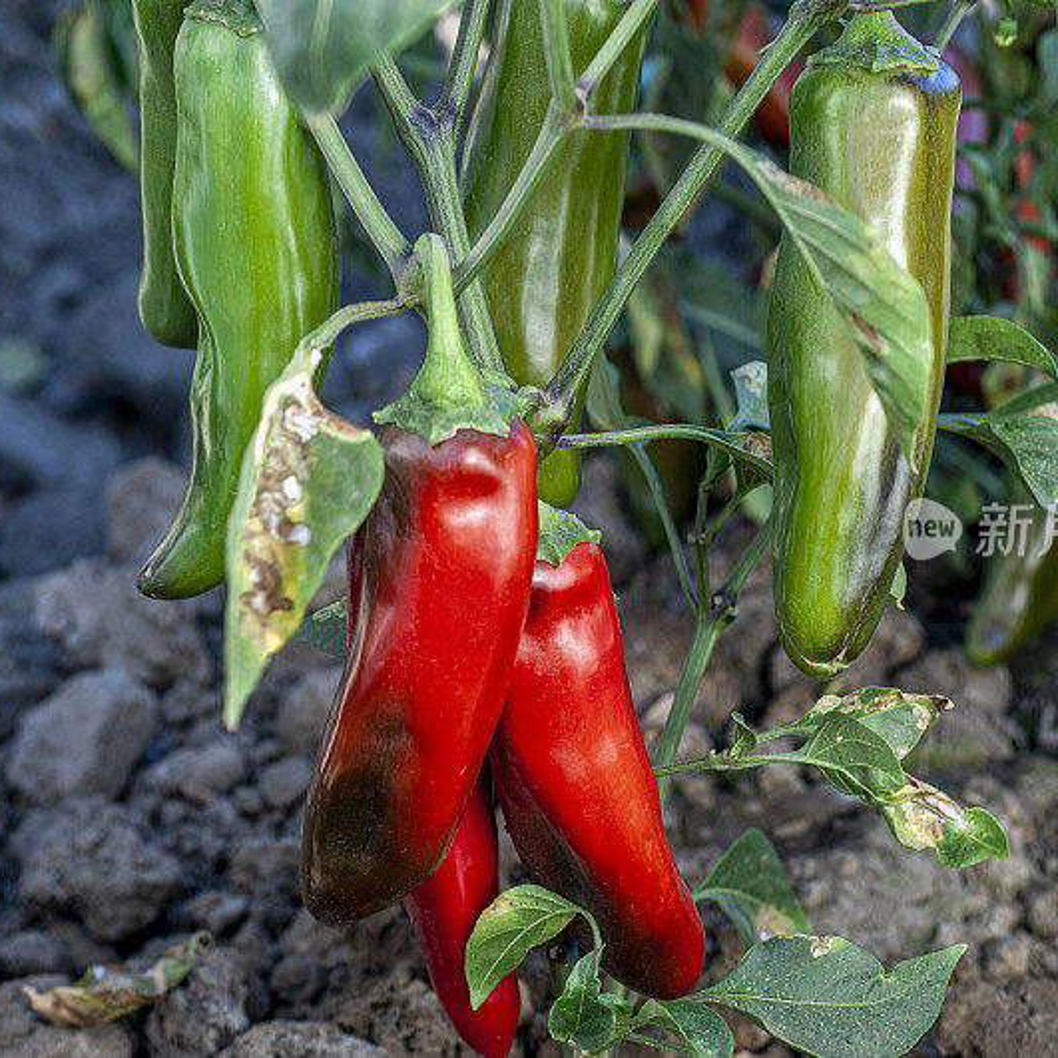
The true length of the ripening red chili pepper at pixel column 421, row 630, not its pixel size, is 0.151 m.
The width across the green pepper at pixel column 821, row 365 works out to 0.039 m.
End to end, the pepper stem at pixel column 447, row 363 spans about 0.043 m.
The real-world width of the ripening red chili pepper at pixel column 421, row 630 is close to 0.037 m.
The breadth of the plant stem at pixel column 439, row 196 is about 0.008 m.
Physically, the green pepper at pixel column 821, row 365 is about 0.155 m in length.
